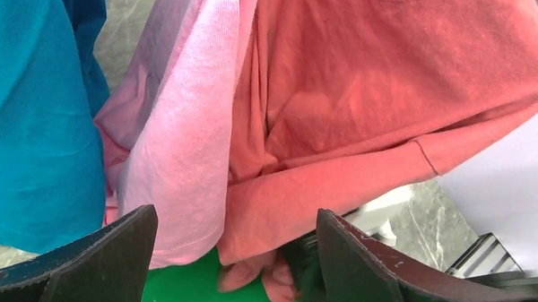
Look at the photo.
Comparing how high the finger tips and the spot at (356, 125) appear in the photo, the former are lower.
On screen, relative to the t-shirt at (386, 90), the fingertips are lower.
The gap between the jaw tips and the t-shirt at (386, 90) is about 18.2 centimetres.
